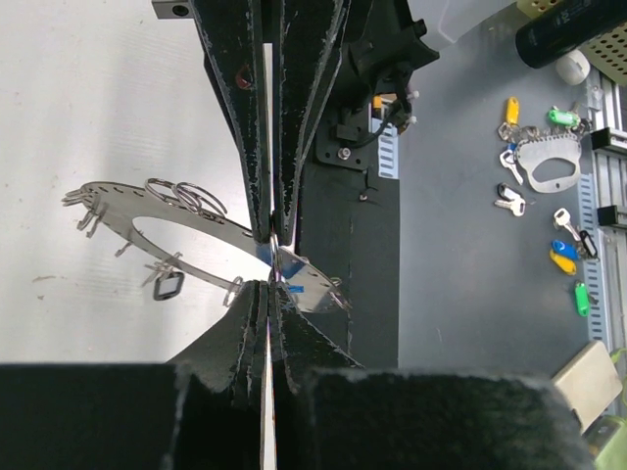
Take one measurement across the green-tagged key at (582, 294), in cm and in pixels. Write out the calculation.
Physical size ~ 4.9 cm
Endpoints: (582, 282), (582, 316)
Apparent size = 316 - 282 = 34 px
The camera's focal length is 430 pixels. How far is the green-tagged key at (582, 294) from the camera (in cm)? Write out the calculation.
Distance = focal length * physical size / apparent size = 430 * 4.9 / 34 = 62.0 cm
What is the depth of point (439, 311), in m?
0.51
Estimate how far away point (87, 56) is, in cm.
40.6
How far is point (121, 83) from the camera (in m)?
0.41
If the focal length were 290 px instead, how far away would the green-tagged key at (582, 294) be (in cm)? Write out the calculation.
Distance = focal length * physical size / apparent size = 290 * 4.9 / 34 = 41.8 cm
